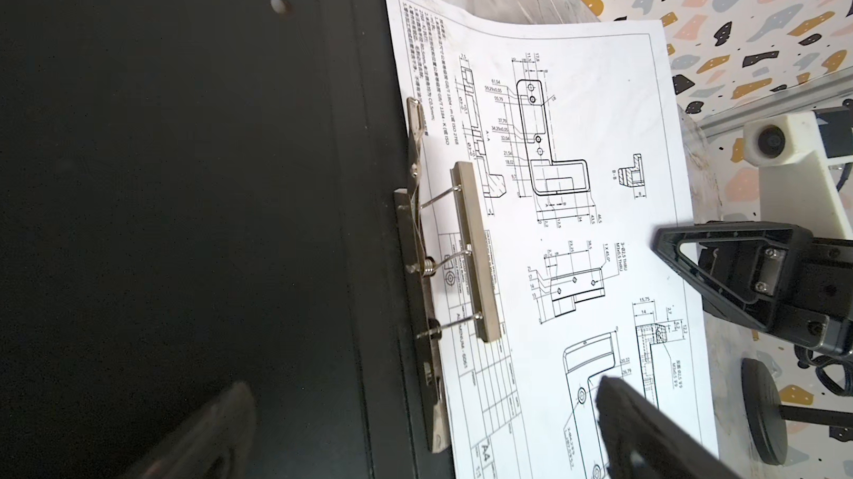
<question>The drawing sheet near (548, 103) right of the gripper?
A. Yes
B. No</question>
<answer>A</answer>
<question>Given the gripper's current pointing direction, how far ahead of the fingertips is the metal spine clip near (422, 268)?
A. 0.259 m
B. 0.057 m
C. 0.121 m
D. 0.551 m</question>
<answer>B</answer>
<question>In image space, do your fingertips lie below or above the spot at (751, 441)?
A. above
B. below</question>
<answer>A</answer>
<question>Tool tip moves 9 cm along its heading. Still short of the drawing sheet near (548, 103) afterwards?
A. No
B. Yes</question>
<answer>B</answer>
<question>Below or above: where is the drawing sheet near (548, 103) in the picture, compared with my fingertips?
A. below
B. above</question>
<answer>B</answer>
